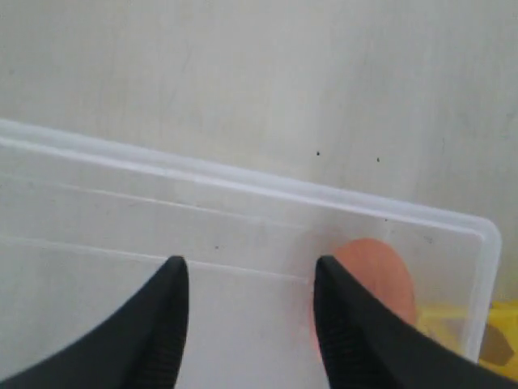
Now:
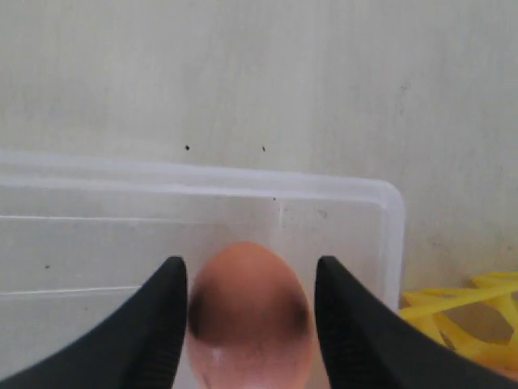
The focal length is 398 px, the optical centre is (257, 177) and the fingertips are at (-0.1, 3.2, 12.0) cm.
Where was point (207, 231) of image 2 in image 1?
[327, 238]
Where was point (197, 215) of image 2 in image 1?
[320, 224]
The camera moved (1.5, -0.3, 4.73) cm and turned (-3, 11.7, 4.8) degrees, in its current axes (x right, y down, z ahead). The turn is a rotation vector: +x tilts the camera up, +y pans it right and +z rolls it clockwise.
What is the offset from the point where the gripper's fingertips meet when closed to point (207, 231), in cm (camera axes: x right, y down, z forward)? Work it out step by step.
Same point in image 1: (327, 238)
Lens distortion: small
Without the rotation = (327, 238) rotated by (3, -11.7, -4.8) degrees = (249, 213)
Parallax in x = 249 - 207 = 42 px
Pixels from centre = 249 - 257 = -8 px
Depth = (focal length × move right - pixels from centre × move ahead) / parallax = (398 × 1.5 - (-8) × 4.73) / 42 = (597 - (-37.84)) / 42 = 634.84 / 42 = 15.1 cm
Right of the camera = (x - centre x) × depth / focal length = (207 - 257) × 15.1 / 398 = -1.9 cm
Down from the camera = (y - centre y) × depth / focal length = (231 - 177) × 15.1 / 398 = 2.0 cm
From the fingertips = (right, down, depth) - fingertips = (-1.9, 2.0, 15.1) - (-0.1, 3.2, 12.0) = (-1.8, -1.2, 3.1) cm
Between the fingers? no
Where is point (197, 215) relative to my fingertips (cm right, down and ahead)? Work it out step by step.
Same point in image 1: (320, 224)
Lens distortion: small
Without the rotation = (320, 224) rotated by (3, -11.7, -4.8) degrees = (241, 201)
Parallax in x = 241 - 197 = 44 px
Pixels from centre = 241 - 257 = -16 px
Depth = (focal length × move right - pixels from centre × move ahead) / parallax = (398 × 1.5 - (-16) × 4.73) / 44 = (597 - (-75.68)) / 44 = 672.68 / 44 = 15.3 cm
Right of the camera = (x - centre x) × depth / focal length = (197 - 257) × 15.3 / 398 = -2.3 cm
Down from the camera = (y - centre y) × depth / focal length = (215 - 177) × 15.3 / 398 = 1.5 cm
From the fingertips = (right, down, depth) - fingertips = (-2.3, 1.5, 15.3) - (-0.1, 3.2, 12.0) = (-2.2, -1.7, 3.3) cm
Between the fingers? no
